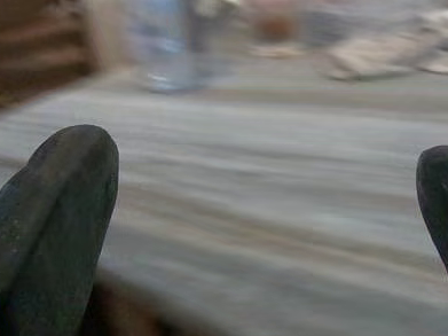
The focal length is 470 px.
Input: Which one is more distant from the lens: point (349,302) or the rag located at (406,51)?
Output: The rag located at (406,51).
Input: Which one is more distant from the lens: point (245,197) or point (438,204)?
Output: Point (245,197).
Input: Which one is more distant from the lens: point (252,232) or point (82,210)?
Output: Point (252,232).
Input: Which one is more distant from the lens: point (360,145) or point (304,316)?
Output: Point (360,145).
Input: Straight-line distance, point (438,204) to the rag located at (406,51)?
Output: About 414 mm.
